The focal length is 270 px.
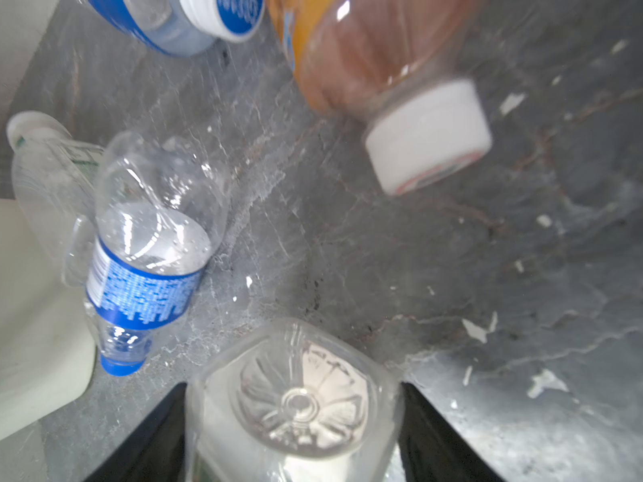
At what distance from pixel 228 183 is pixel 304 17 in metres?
0.104

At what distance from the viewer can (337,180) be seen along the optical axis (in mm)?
127

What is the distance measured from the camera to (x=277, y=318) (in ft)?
0.488

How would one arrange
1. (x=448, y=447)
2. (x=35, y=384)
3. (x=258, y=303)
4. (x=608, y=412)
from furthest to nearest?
(x=35, y=384) > (x=258, y=303) > (x=608, y=412) > (x=448, y=447)

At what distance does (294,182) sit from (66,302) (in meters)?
0.252

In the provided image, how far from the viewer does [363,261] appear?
125mm

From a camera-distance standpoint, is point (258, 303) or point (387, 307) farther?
point (258, 303)

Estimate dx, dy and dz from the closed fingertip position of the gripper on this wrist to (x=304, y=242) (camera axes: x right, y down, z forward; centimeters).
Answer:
(0.1, -5.0, 4.4)

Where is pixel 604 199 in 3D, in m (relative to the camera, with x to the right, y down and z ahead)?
(0.085, -0.012, 0.091)

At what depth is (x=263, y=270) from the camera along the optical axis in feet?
0.493

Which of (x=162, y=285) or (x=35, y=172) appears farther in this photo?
(x=35, y=172)

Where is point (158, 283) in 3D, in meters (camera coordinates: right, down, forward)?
(-0.080, 0.020, 0.124)

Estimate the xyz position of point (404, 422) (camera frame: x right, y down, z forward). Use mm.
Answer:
(26, 55, 90)

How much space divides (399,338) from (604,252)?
0.230ft

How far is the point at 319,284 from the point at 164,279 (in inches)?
3.00

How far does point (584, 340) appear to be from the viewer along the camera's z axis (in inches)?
3.77

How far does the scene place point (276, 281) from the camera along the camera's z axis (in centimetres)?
14.7

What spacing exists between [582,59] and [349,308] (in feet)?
0.368

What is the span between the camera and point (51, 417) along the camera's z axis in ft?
1.093

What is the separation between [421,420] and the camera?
7.9 cm

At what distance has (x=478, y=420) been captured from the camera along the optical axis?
0.110m

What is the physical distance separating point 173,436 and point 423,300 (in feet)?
0.322

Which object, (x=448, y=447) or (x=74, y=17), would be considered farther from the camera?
(x=74, y=17)

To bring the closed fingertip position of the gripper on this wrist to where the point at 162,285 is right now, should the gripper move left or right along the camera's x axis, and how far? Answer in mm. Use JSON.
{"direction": "left", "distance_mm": 68}

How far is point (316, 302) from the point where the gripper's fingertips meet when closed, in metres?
0.049

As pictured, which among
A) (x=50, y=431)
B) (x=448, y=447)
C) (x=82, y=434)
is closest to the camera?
(x=448, y=447)

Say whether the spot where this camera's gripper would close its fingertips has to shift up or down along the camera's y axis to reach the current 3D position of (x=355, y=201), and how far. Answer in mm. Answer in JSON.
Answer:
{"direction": "up", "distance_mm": 67}
